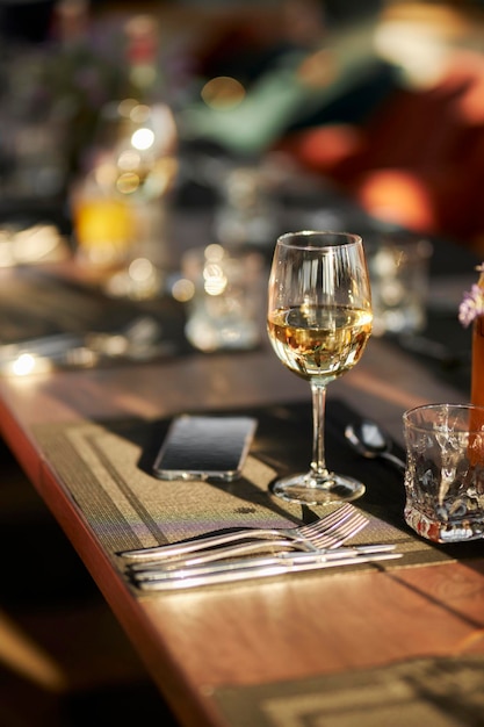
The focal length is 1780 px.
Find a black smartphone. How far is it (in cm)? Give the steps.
Position in the image: (204, 447)
Opposite edges: (154, 461), (253, 434)
Size in the image = √((253 - 154)² + (461 - 434)²) = 103 px
Real size ≈ 8.6 cm
Depth = focal length · real size / size in the image = 1780 · 8.6 / 103 = 148.6 cm
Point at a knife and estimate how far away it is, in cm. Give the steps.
Position in the image: (254, 569)
Opposite edges: (134, 581), (401, 553)
Size in the image = √((401 - 134)² + (581 - 553)²) = 268 px
Real size ≈ 18.9 cm
Depth = focal length · real size / size in the image = 1780 · 18.9 / 268 = 125.5 cm
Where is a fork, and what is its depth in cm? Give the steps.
Position in the image: (248, 534)
Opposite edges: (121, 555), (362, 516)
Size in the image = √((362 - 121)² + (555 - 516)²) = 244 px
Real size ≈ 17.9 cm
Depth = focal length · real size / size in the image = 1780 · 17.9 / 244 = 130.6 cm
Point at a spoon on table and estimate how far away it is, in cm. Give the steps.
Position in the image: (371, 441)
Opposite edges: (348, 424), (404, 467)
Size in the image = √((404 - 348)² + (467 - 424)²) = 71 px
Real size ≈ 5.9 cm
Depth = focal length · real size / size in the image = 1780 · 5.9 / 71 = 147.9 cm
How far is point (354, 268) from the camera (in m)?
1.375
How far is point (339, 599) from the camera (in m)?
1.229
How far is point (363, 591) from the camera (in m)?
1.241
